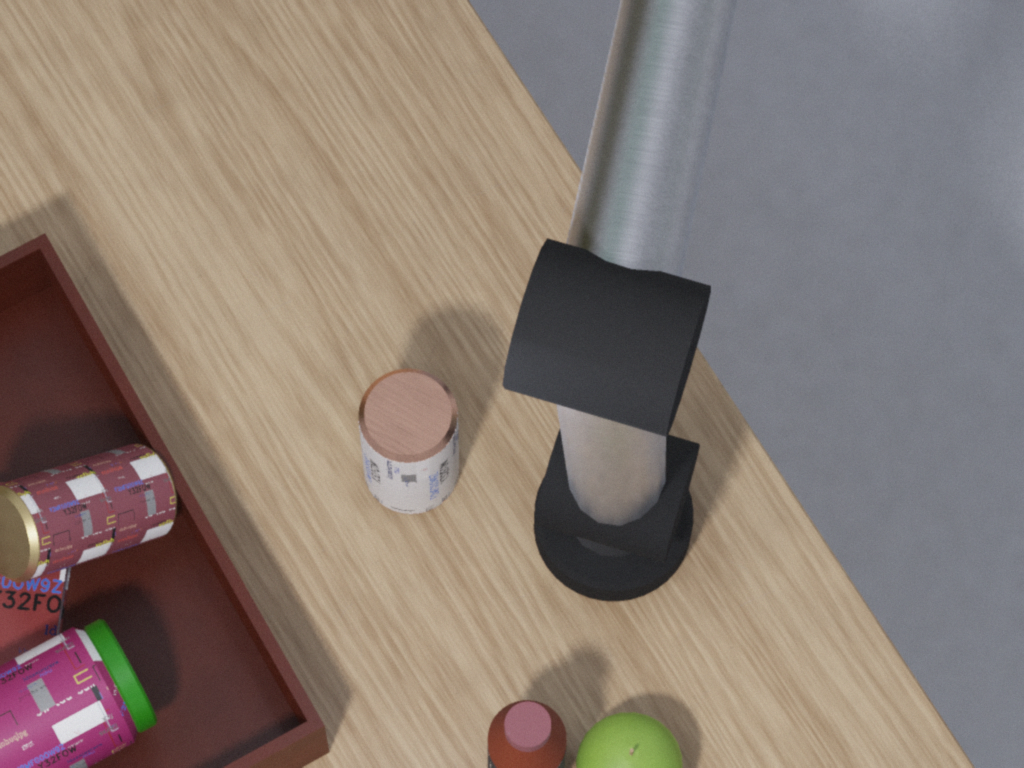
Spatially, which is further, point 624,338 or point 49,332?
point 49,332

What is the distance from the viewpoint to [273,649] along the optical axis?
7.572 ft

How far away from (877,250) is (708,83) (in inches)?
52.85

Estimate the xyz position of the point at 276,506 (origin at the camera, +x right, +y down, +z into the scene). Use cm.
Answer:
(-16.3, 8.5, 242.0)

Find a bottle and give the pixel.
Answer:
[526, 737]

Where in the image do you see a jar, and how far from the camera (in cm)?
(70, 702), 226.2 cm

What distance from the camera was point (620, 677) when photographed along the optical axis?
2381mm

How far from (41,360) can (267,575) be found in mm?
225

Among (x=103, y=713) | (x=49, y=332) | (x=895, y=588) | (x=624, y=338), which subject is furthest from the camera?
(x=895, y=588)

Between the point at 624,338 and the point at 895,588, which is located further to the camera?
the point at 895,588

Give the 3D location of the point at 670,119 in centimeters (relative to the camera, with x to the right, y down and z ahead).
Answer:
(8.5, -14.2, 187.9)

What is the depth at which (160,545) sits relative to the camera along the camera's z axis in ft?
7.89

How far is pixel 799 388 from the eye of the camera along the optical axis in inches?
125.29

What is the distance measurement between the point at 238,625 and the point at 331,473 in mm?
126

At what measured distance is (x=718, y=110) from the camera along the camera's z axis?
10.741 feet

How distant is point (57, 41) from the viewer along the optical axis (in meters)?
2.54

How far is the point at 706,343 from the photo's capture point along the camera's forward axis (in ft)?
10.49

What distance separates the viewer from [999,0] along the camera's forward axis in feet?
10.87

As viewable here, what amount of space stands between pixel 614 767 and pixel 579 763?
31 millimetres
